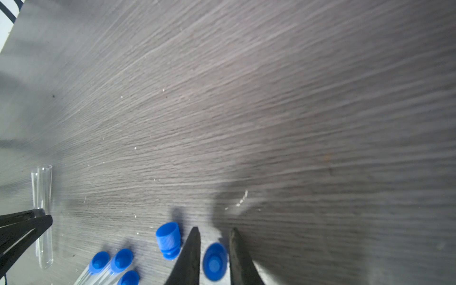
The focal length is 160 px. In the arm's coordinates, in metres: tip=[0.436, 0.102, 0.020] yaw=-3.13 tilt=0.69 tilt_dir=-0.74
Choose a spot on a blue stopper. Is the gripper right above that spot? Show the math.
Blue stopper: at (214, 261)
Where the gripper would land: (227, 229)
Gap right in the picture ≈ 0.000 m
Gap up in the picture ≈ -0.012 m
Picture right, in the arm's axes = (cos(yaw), sin(yaw)) = (cos(-3.13), sin(-3.13)) = (-1.000, -0.012)
Picture up, in the arm's axes = (-sin(yaw), cos(yaw)) = (0.012, -1.000)
Move = gap right × picture right + gap up × picture up = 0.000 × (-1.000, -0.012) + (-0.012) × (0.012, -1.000) = (0.000, 0.012) m
Goal = tip + move = (0.436, 0.102) + (0.000, 0.012) = (0.436, 0.114) m
Length of the move = √(0.000² + 0.012²) = 0.012 m
Lined up (within 0.02 m)? 0.012 < 0.02, so yes
